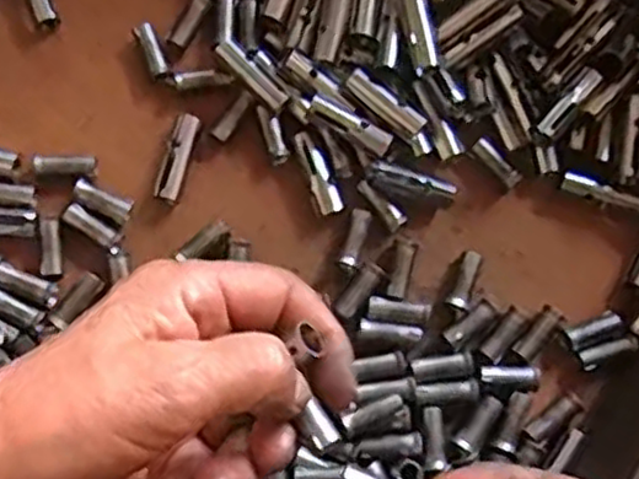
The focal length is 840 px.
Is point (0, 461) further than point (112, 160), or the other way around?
point (112, 160)

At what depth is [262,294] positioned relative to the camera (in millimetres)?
267

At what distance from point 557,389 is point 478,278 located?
5.6cm

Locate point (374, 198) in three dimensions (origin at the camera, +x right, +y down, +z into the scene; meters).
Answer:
(0.023, -0.017, 0.353)

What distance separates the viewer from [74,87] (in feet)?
1.19

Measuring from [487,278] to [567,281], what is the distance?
0.03m

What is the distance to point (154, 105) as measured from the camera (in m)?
0.36

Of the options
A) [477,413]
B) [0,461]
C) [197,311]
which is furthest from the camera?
[477,413]

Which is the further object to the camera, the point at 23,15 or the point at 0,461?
the point at 23,15

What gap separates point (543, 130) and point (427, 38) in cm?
6.0

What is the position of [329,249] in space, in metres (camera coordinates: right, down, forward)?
(0.004, 0.004, 0.355)

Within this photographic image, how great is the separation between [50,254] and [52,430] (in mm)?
134

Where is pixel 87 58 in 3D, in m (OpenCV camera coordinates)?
(-0.102, -0.079, 0.364)

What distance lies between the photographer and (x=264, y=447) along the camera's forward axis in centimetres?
25.7

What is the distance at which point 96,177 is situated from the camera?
0.35 m

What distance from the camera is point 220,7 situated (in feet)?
1.20

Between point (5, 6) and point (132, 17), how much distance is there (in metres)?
0.06

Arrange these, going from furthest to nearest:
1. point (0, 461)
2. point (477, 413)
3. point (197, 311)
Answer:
1. point (477, 413)
2. point (197, 311)
3. point (0, 461)

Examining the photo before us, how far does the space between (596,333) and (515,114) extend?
97 millimetres

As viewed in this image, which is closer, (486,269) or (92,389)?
(92,389)

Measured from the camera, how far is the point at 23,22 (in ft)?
1.20

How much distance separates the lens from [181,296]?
25.4 centimetres

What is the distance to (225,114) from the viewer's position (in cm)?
35.8
